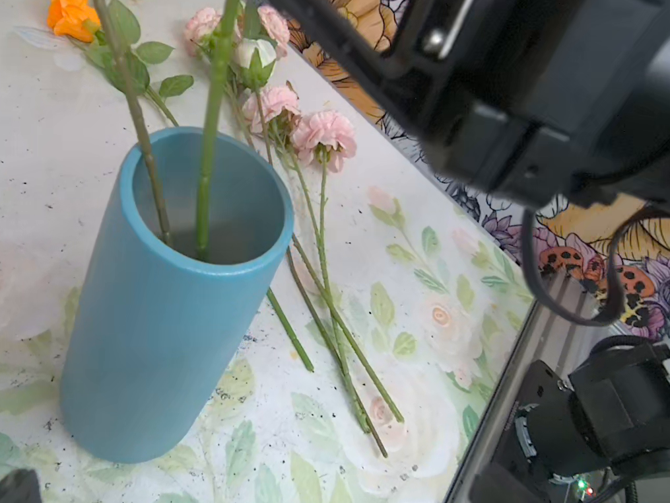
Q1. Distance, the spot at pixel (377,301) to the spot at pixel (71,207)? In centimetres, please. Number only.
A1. 32.3

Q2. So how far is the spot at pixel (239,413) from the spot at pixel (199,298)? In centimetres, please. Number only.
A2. 22.2

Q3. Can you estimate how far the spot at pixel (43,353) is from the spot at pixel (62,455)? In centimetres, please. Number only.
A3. 6.9

